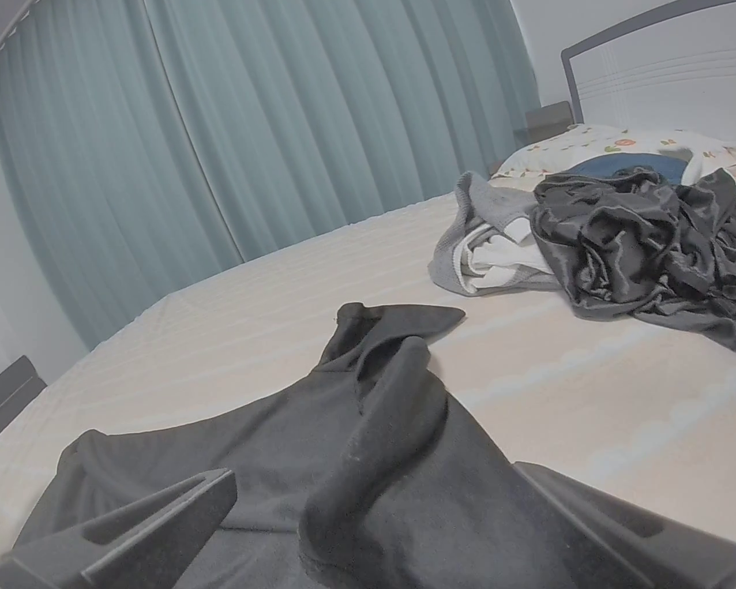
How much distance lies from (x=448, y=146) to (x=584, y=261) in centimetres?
132.9

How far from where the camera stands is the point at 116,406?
13.68 inches

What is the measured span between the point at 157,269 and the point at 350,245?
1.46 m

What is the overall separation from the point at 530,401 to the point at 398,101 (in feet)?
4.81

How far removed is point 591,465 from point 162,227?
75.66 inches

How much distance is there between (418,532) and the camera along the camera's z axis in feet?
0.36

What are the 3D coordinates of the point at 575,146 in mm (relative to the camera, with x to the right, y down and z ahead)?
(558, -410, 670)

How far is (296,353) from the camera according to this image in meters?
0.32

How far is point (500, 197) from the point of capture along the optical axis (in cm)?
32.0

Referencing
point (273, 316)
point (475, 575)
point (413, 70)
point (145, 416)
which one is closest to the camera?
point (475, 575)

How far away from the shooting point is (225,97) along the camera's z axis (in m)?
1.24

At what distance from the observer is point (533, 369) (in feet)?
0.62

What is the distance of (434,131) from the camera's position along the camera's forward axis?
1321 millimetres

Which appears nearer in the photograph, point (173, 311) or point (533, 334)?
point (533, 334)

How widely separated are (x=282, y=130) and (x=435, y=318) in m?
1.40

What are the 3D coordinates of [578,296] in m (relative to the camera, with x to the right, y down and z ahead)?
(0.176, -0.001, 0.219)

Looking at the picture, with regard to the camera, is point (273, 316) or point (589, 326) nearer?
point (589, 326)

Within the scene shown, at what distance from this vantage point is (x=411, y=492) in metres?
0.13

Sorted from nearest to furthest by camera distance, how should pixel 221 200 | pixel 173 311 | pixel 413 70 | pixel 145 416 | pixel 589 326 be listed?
pixel 589 326 → pixel 145 416 → pixel 173 311 → pixel 413 70 → pixel 221 200

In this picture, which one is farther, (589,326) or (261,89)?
(261,89)

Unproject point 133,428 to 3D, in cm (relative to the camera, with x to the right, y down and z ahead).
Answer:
(-28.3, 15.5, 27.8)

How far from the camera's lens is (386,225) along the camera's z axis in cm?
87.5

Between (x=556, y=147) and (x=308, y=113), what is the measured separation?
41.78 inches
